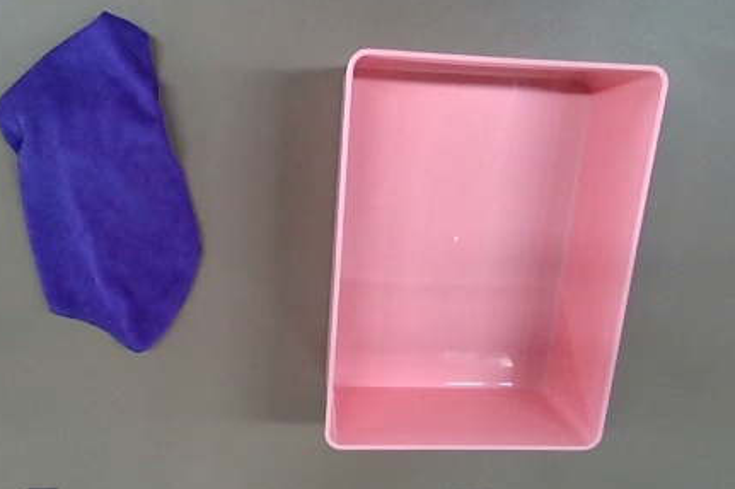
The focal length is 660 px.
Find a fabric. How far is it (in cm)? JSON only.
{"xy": [109, 217], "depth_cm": 57.6}
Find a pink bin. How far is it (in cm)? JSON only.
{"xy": [497, 174], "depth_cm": 59.4}
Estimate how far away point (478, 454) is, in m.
0.675
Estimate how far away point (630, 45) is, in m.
0.571
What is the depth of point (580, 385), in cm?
59.1
